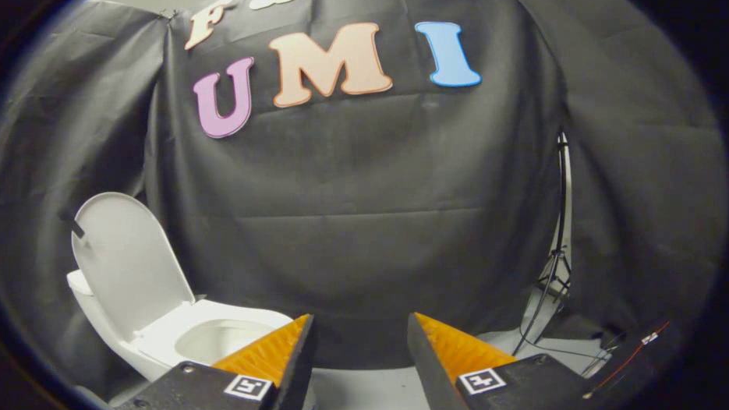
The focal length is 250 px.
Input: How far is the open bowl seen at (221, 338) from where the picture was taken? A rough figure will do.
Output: About 58 centimeters
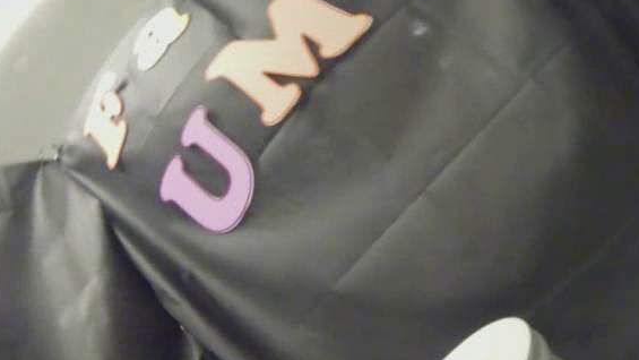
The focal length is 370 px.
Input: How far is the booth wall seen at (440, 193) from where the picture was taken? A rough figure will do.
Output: About 69 centimeters
